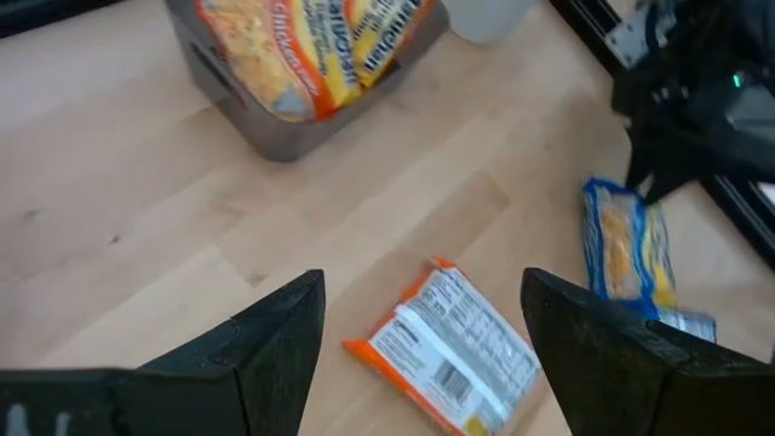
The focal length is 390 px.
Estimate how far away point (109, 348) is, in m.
0.251
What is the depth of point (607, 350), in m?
0.070
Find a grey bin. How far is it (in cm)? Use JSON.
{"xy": [283, 139], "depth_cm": 28.5}
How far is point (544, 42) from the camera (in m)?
0.500
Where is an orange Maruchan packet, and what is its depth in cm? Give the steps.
Pixel: (445, 346)
Edge pixels: (410, 396), (499, 315)
Span in the image = sqrt((499 - 410)^2 + (396 - 315)^2) = 120 px
Real span: about 9.8 cm
Depth = focal length * real span / span in the image = 390 * 9.8 / 120 = 31.9 cm
